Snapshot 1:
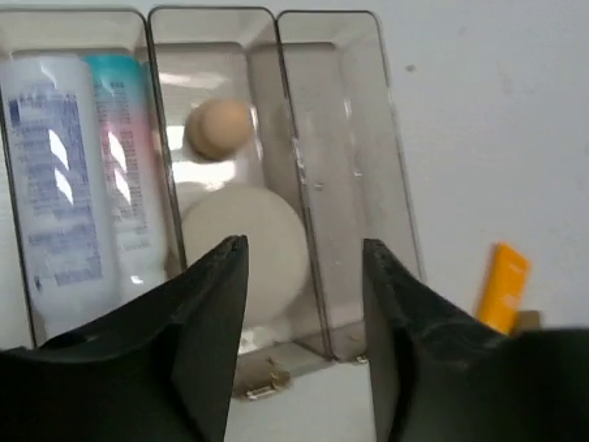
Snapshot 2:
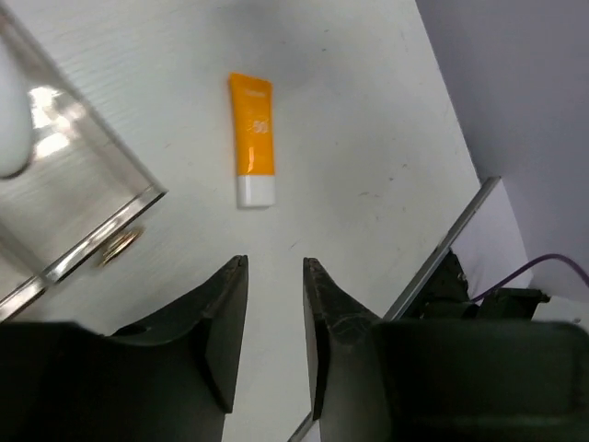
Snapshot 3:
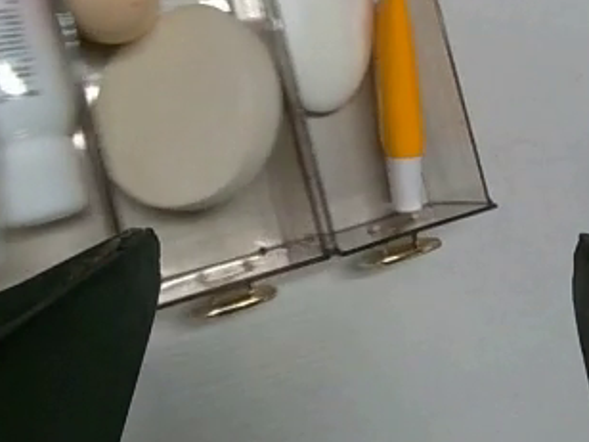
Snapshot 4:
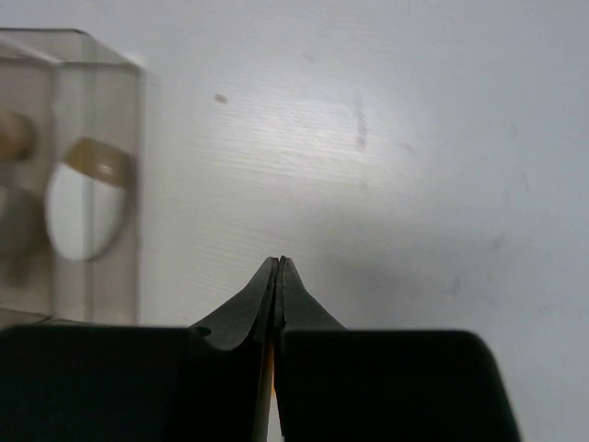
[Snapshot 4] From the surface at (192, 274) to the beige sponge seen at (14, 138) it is 175 mm.
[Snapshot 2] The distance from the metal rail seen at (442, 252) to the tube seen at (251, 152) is 327 mm.
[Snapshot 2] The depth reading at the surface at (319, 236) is 381 mm.
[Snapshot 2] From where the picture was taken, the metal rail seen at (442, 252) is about 503 mm away.
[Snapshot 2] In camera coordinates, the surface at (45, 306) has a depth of 243 mm.
